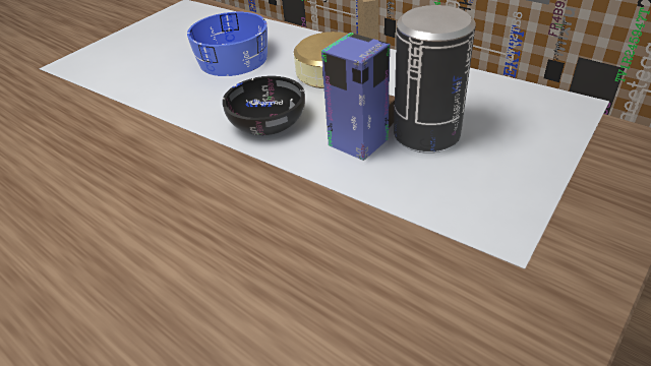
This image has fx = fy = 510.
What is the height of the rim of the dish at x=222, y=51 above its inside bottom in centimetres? about 3.9cm
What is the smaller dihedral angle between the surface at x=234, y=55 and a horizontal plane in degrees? about 84 degrees
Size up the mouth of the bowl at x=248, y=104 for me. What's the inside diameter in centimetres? about 7.8cm
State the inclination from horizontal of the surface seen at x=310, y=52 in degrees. about 0 degrees
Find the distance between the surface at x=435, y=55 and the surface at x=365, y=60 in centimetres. about 5.8cm
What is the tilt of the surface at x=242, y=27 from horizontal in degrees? about 82 degrees
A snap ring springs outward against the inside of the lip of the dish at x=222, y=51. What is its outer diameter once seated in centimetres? about 9.4cm
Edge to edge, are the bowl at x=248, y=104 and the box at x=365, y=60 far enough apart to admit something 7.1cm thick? no
